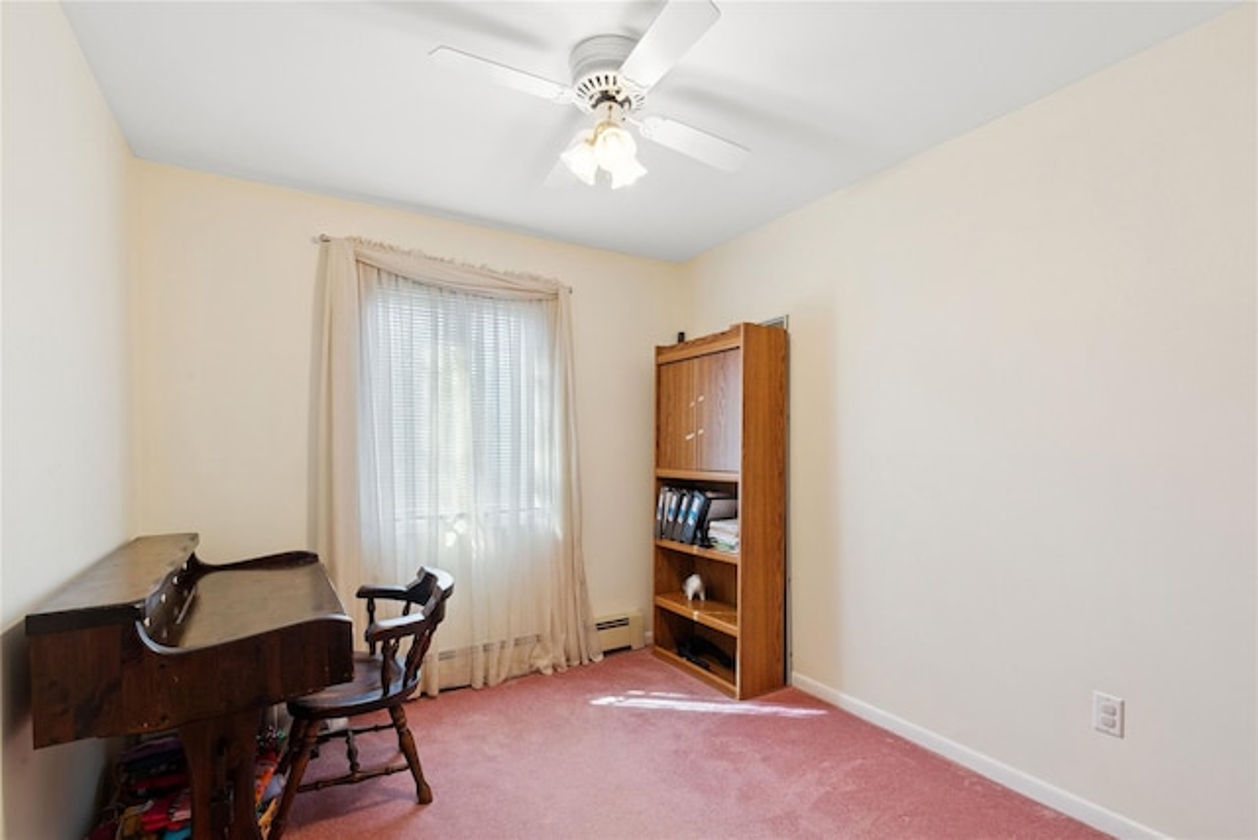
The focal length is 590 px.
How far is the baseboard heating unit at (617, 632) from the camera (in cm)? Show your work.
Endpoints: (597, 641), (646, 631)
Real size ≈ 29.7 cm
Apparent size = √((646 - 597)² + (641 - 631)²) = 50 px
Distance from the camera = focal length · real size / apparent size = 590 · 29.7 / 50 = 350.5 cm
